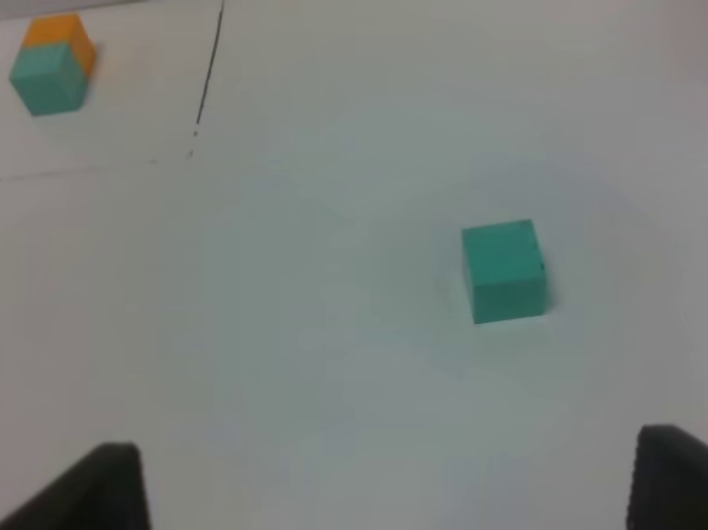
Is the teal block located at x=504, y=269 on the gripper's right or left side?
Right.

